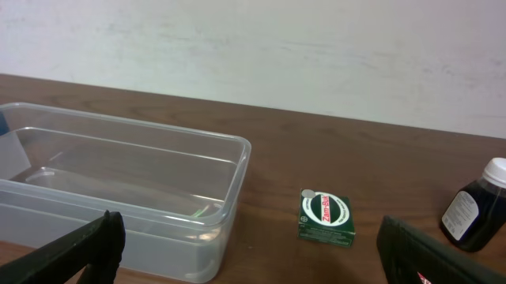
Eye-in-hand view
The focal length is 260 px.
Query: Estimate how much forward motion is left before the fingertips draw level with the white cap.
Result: 0.159 m
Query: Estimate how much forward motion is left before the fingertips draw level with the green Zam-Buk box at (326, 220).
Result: 0.157 m
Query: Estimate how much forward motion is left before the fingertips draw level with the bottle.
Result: 0.151 m
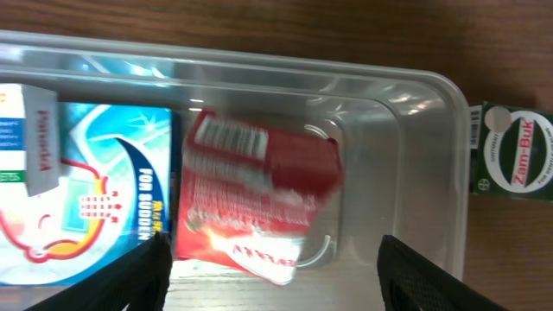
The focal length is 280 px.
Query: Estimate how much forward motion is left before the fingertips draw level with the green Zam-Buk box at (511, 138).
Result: 0.104 m
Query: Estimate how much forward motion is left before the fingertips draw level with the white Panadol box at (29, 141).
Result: 0.045 m
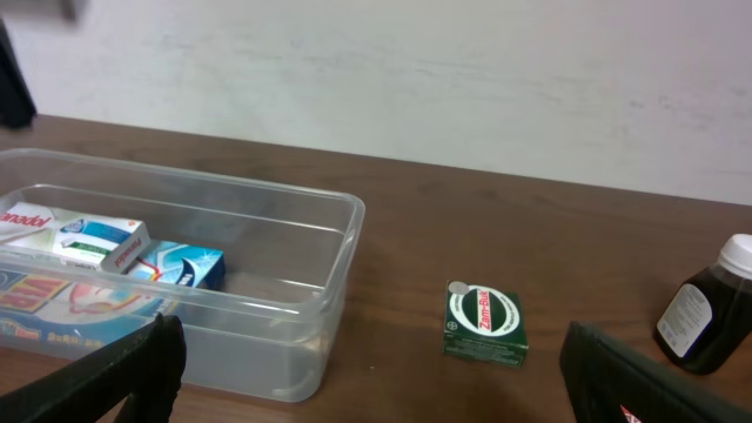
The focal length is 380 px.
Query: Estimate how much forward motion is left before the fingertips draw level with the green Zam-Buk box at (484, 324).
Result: 0.160 m
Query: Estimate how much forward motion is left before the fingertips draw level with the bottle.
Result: 0.151 m
